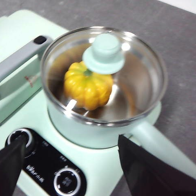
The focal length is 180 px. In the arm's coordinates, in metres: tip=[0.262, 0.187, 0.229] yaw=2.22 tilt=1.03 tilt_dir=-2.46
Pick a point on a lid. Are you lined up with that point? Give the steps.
Lid: pixel (104, 78)
Where the gripper would land if lowered straight down: (75, 186)
Error right in the picture ~ 0.044 m
Error up in the picture ~ 0.140 m
Picture right, in the arm's axes = (cos(yaw), sin(yaw)) = (cos(2.22), sin(2.22)) = (-0.605, 0.797)
Picture up, in the arm's axes = (-sin(yaw), cos(yaw)) = (-0.797, -0.605)
Move = error right * picture right + error up * picture up = 0.044 * (-0.605, 0.797) + 0.140 * (-0.797, -0.605) = (-0.138, -0.050) m
New position = tip + move = (0.262, 0.187) + (-0.138, -0.050) = (0.124, 0.137) m
Length of the move = sqrt((-0.138)**2 + (-0.050)**2) = 0.147 m
Lined up (within 0.02 m)? 0.147 >= 0.02, so no
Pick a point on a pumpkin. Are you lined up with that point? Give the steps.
Pumpkin: pixel (87, 90)
Where the gripper would land if lowered straight down: (75, 186)
Error right in the picture ~ 0.019 m
Error up in the picture ~ 0.120 m
Picture right, in the arm's axes = (cos(yaw), sin(yaw)) = (cos(2.22), sin(2.22)) = (-0.605, 0.797)
Picture up, in the arm's axes = (-sin(yaw), cos(yaw)) = (-0.797, -0.605)
Move = error right * picture right + error up * picture up = 0.019 * (-0.605, 0.797) + 0.120 * (-0.797, -0.605) = (-0.107, -0.057) m
New position = tip + move = (0.262, 0.187) + (-0.107, -0.057) = (0.155, 0.130) m
Length of the move = sqrt((-0.107)**2 + (-0.057)**2) = 0.121 m
Lined up (within 0.02 m)? 0.121 >= 0.02, so no
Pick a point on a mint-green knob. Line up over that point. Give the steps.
Mint-green knob: pixel (104, 53)
Where the gripper would land if lowered straight down: (75, 186)
Error right in the picture ~ 0.033 m
Error up in the picture ~ 0.107 m
Picture right, in the arm's axes = (cos(yaw), sin(yaw)) = (cos(2.22), sin(2.22)) = (-0.605, 0.797)
Picture up, in the arm's axes = (-sin(yaw), cos(yaw)) = (-0.797, -0.605)
Move = error right * picture right + error up * picture up = 0.033 * (-0.605, 0.797) + 0.107 * (-0.797, -0.605) = (-0.105, -0.038) m
New position = tip + move = (0.262, 0.187) + (-0.105, -0.038) = (0.157, 0.149) m
Length of the move = sqrt((-0.105)**2 + (-0.038)**2) = 0.112 m
Already lined up (within 0.02 m)? 0.112 >= 0.02, so no
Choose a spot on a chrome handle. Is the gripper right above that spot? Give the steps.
Chrome handle: pixel (8, 67)
Where the gripper would land if lowered straight down: (75, 186)
Error right in the picture ~ -0.093 m
Error up in the picture ~ 0.141 m
Picture right, in the arm's axes = (cos(yaw), sin(yaw)) = (cos(2.22), sin(2.22)) = (-0.605, 0.797)
Picture up, in the arm's axes = (-sin(yaw), cos(yaw)) = (-0.797, -0.605)
Move = error right * picture right + error up * picture up = -0.093 * (-0.605, 0.797) + 0.141 * (-0.797, -0.605) = (-0.056, -0.159) m
New position = tip + move = (0.262, 0.187) + (-0.056, -0.159) = (0.206, 0.028) m
Length of the move = sqrt((-0.056)**2 + (-0.159)**2) = 0.169 m
Lined up (within 0.02 m)? 0.169 >= 0.02, so no
